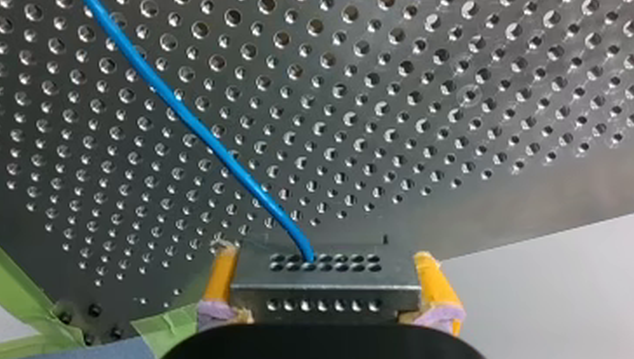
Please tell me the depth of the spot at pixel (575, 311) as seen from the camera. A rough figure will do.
428 millimeters

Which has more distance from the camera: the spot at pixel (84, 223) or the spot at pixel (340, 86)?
the spot at pixel (84, 223)

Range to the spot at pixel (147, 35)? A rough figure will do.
294 millimeters

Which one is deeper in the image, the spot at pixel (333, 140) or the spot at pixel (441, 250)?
the spot at pixel (441, 250)

